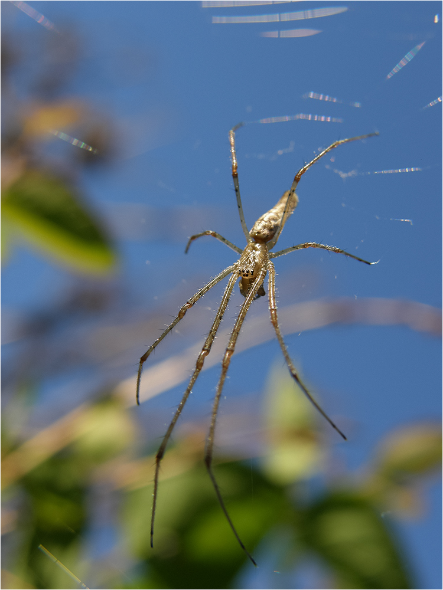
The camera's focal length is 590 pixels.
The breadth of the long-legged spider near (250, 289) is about 0.021 meters.
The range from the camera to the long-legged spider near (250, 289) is 0.060 meters.
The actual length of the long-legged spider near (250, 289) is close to 0.045 meters.
